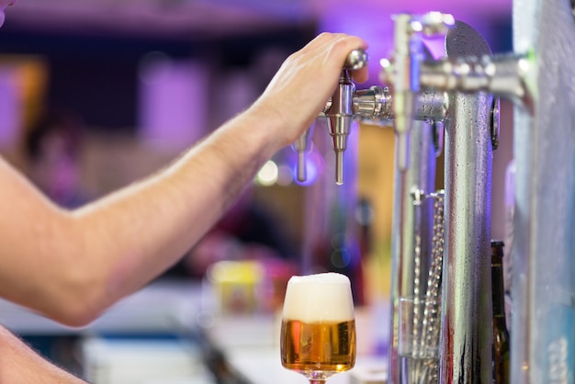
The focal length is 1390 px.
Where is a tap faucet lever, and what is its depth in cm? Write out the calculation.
Position in the image: (343, 109)
Edge pixels: (335, 182), (353, 50)
Apparent span = √((353 - 335)² + (182 - 50)²) = 133 px
Real span ≈ 13.4 cm
Depth = focal length × real span / apparent span = 1390 × 13.4 / 133 = 140.0 cm
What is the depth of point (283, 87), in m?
1.38
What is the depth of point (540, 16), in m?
1.23
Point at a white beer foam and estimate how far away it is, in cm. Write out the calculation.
Position in the image: (319, 299)
Edge pixels: (284, 299), (351, 297)
Apparent span = √((351 - 284)² + (299 - 297)²) = 67 px
Real span ≈ 7.2 cm
Depth = focal length × real span / apparent span = 1390 × 7.2 / 67 = 149.4 cm
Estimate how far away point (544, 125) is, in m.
1.21
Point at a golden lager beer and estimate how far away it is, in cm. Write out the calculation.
Position in the image: (318, 326)
Edge pixels: (316, 380), (320, 274)
Apparent span = √((320 - 316)² + (380 - 274)²) = 106 px
Real span ≈ 11.3 cm
Depth = focal length × real span / apparent span = 1390 × 11.3 / 106 = 148.2 cm
